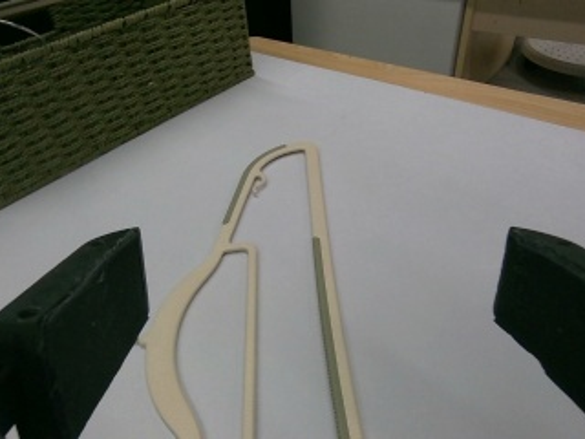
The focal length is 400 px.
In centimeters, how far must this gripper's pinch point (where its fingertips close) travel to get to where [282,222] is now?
21.5

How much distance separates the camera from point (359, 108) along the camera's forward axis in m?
0.452

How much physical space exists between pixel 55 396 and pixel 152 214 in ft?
0.998

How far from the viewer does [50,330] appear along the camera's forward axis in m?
0.061

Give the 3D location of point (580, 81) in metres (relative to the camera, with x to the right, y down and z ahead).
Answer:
(1.179, -0.565, 1.637)

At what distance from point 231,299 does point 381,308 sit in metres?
0.101

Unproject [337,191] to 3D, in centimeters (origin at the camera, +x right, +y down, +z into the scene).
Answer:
(3.9, -2.5, 35.0)

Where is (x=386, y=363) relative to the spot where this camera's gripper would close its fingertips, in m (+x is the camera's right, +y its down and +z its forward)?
(0.048, 0.077, 0.119)

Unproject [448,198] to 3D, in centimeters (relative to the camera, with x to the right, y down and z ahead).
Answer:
(12.8, -1.7, 32.8)

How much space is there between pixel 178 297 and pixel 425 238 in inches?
7.27

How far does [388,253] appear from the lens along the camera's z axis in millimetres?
292

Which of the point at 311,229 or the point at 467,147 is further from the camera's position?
the point at 467,147

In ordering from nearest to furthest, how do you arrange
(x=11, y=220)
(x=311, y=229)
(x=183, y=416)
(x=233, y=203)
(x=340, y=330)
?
(x=183, y=416)
(x=340, y=330)
(x=311, y=229)
(x=233, y=203)
(x=11, y=220)

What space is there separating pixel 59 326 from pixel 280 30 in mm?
1590

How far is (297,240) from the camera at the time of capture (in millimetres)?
310

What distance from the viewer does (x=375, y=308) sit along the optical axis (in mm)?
259

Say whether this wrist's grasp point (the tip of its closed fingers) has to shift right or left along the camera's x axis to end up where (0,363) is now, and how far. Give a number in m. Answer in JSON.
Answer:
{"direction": "left", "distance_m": 0.051}

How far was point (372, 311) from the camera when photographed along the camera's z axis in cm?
25.7

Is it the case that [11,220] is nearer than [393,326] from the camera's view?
No

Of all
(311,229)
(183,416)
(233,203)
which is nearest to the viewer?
(183,416)

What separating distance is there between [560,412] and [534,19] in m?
1.405

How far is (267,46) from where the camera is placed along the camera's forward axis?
0.649m

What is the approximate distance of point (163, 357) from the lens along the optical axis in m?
0.245

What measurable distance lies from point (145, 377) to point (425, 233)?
0.217 m

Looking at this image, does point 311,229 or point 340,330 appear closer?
point 340,330

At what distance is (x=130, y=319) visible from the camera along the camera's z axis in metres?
0.087

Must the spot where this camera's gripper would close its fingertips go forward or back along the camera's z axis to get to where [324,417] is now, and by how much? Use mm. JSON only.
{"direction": "forward", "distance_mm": 100}
